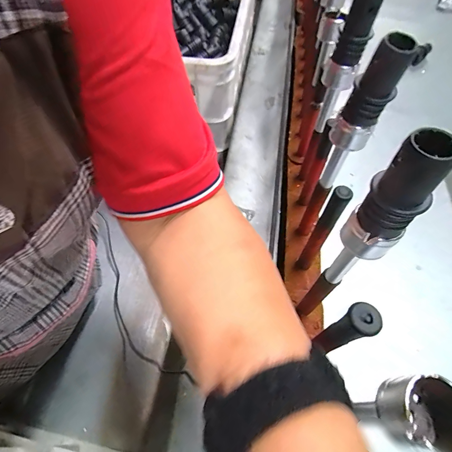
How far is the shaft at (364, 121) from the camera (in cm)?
29.5
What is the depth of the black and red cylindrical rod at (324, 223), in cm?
31.7
